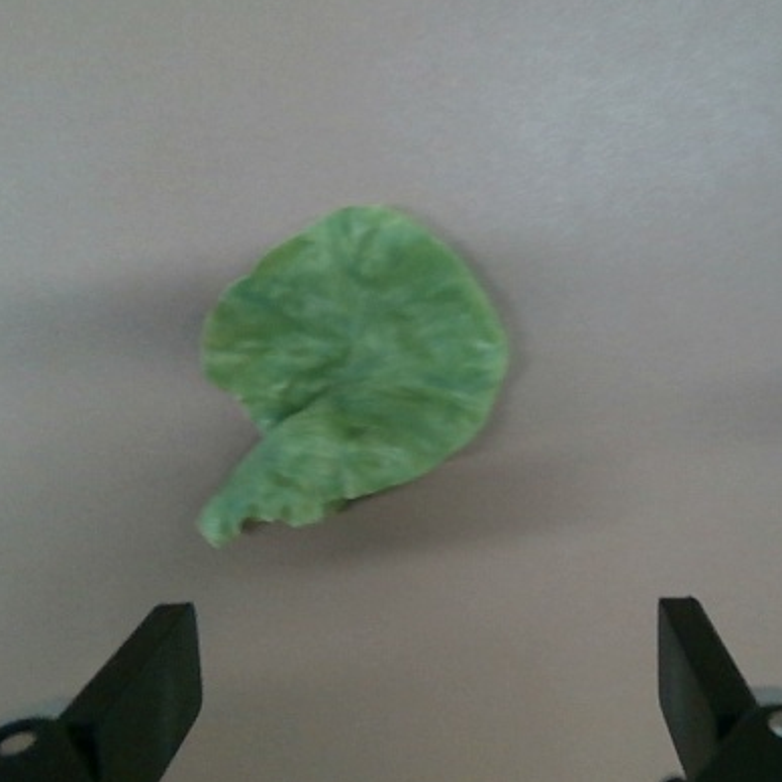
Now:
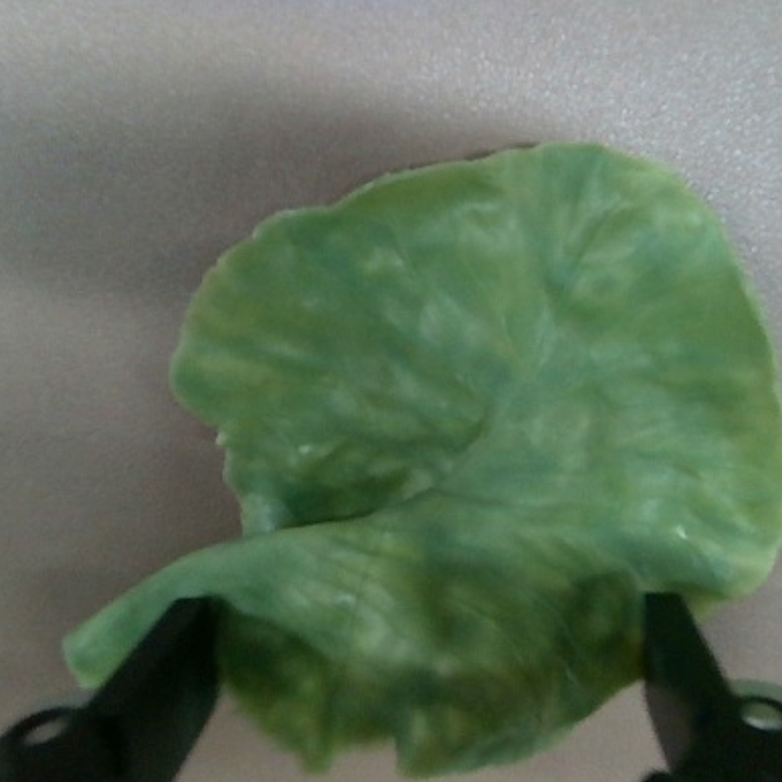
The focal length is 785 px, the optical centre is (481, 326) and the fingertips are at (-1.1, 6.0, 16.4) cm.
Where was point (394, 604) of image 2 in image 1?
[328, 430]
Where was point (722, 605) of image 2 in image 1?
[497, 388]
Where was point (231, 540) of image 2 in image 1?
[256, 442]
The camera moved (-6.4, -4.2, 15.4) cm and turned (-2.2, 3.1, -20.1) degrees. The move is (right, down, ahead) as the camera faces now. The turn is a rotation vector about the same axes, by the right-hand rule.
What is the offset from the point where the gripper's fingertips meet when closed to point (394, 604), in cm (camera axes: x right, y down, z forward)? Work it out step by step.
Same point in image 1: (328, 430)
Lens distortion: small
Without the rotation = (328, 430) rotated by (2.2, -3.1, 20.1) degrees = (263, 334)
Disparity in y = 334 - 604 = -270 px
Pixels from centre = 334 - 326 = 8 px
Depth = (focal length × move down - pixels from centre × move ahead) / disparity = (785 × (-4.2) - 8 × 15.4) / (-270) = (-3297 - 123.2) / (-270) = -3420.2 / (-270) = 12.7 cm
Right of the camera = (x - centre x) × depth / focal length = (394 - 481) × 12.7 / 785 = -1.4 cm
Down from the camera = (y - centre y) × depth / focal length = (604 - 326) × 12.7 / 785 = 4.5 cm
From the fingertips = (right, down, depth) - fingertips = (-1.4, 4.5, 12.7) - (-1.1, 6.0, 16.4) = (-0.3, -1.5, -3.7) cm
Between the fingers? no
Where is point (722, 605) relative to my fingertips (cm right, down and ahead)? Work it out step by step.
Same point in image 1: (497, 388)
Lens distortion: small
Without the rotation = (497, 388) rotated by (2.2, -3.1, 20.1) degrees = (438, 353)
Disparity in x = 438 - 722 = -284 px
Pixels from centre = 438 - 481 = -43 px
Depth = (focal length × move right - pixels from centre × move ahead) / disparity = (785 × (-6.4) - (-43) × 15.4) / (-284) = (-5024 - (-662.2)) / (-284) = -4361.8 / (-284) = 15.4 cm
Right of the camera = (x - centre x) × depth / focal length = (722 - 481) × 15.4 / 785 = 4.7 cm
Down from the camera = (y - centre y) × depth / focal length = (605 - 326) × 15.4 / 785 = 5.5 cm
From the fingertips = (right, down, depth) - fingertips = (4.7, 5.5, 15.4) - (-1.1, 6.0, 16.4) = (5.8, -0.5, -1.0) cm
Between the fingers? no
